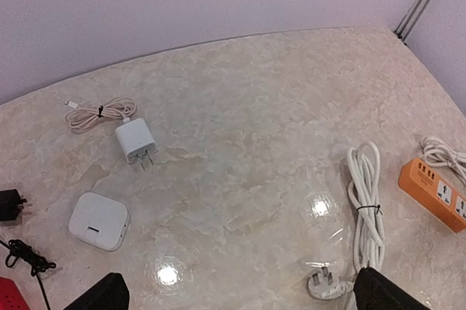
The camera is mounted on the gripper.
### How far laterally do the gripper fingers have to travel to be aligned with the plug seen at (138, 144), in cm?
12.0 centimeters left

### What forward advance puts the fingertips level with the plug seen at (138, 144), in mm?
231 millimeters

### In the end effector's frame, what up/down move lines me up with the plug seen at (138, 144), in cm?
4.4 centimeters down

